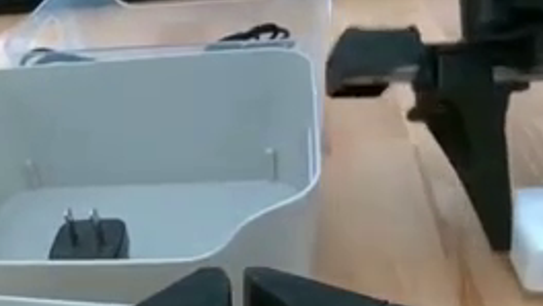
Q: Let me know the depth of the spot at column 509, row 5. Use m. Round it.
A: 0.30 metres
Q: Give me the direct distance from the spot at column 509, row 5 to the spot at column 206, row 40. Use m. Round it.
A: 0.31 metres
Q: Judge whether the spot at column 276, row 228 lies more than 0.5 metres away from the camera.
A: nope
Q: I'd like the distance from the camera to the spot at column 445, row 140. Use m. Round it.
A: 0.32 metres
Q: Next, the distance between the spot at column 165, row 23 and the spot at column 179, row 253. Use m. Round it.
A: 0.32 metres
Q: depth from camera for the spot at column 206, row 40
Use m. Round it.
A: 0.57 metres
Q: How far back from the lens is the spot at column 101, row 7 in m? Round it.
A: 0.50 metres
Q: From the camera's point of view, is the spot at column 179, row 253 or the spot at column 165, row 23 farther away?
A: the spot at column 165, row 23
